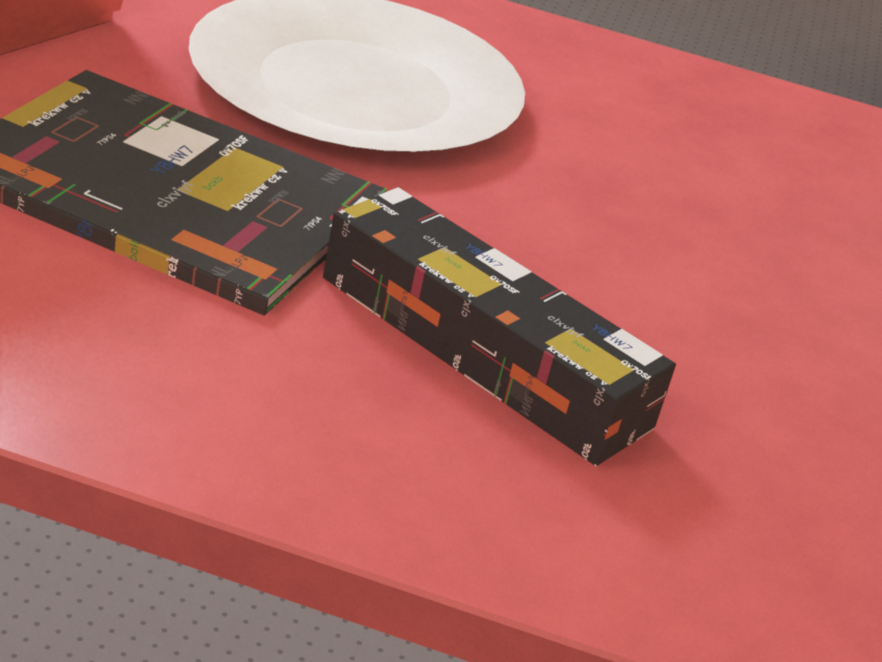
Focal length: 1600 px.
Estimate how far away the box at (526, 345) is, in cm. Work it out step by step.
True span ≈ 18.7 cm
Endpoints: (332, 221), (655, 427)
Span in the image = √((655 - 332)² + (427 - 221)²) = 383 px
Distance = focal length × true span / span in the image = 1600 × 18.7 / 383 = 78.1 cm
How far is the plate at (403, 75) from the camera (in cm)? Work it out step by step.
True span ≈ 20.3 cm
Endpoints: (201, 75), (518, 75)
Span in the image = 518 - 201 = 317 px
Distance = focal length × true span / span in the image = 1600 × 20.3 / 317 = 102.5 cm
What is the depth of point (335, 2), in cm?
105.2
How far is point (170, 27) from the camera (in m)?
1.011
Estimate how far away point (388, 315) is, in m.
0.787
